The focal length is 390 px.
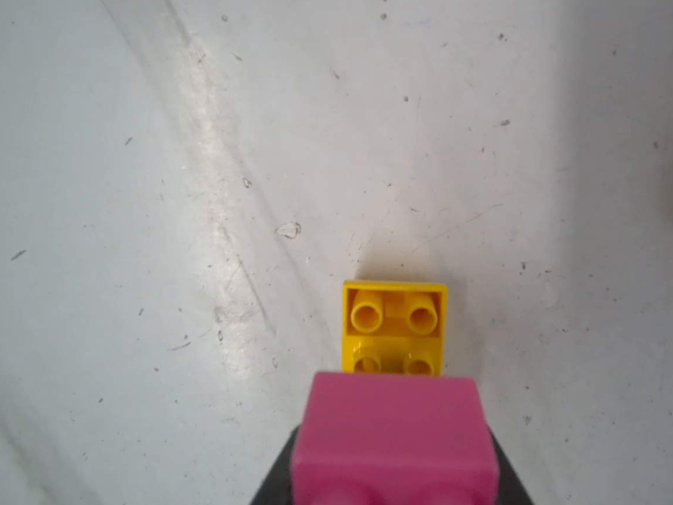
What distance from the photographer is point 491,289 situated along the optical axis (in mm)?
133

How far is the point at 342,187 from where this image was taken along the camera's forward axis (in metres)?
0.13

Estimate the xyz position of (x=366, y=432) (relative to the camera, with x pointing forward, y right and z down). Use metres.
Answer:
(0.070, 0.006, 0.028)

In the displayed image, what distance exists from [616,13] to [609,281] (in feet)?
0.27

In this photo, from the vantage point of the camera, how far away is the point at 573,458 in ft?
0.49

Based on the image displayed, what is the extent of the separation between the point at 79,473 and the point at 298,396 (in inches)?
3.54

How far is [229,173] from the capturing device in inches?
5.16

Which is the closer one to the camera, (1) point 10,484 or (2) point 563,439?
(2) point 563,439

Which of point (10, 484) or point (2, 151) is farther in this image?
point (10, 484)

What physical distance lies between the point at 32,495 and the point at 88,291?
8.6 centimetres

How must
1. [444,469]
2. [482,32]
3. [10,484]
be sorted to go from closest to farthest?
[444,469], [482,32], [10,484]

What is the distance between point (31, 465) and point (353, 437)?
0.529 ft

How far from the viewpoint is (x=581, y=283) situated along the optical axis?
0.424 ft

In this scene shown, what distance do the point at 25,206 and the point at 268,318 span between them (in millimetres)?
85

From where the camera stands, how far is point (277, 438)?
0.519ft

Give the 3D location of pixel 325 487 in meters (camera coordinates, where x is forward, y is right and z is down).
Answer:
(0.067, -0.001, 0.035)

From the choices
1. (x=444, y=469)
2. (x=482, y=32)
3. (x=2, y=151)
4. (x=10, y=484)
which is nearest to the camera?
(x=444, y=469)

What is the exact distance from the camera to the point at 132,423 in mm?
162

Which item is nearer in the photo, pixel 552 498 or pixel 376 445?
pixel 376 445

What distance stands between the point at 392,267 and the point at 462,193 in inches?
1.32

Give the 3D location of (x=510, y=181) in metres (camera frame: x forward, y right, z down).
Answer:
(0.122, 0.058, -0.022)

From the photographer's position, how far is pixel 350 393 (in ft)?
0.25

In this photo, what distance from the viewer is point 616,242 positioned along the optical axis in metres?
0.12
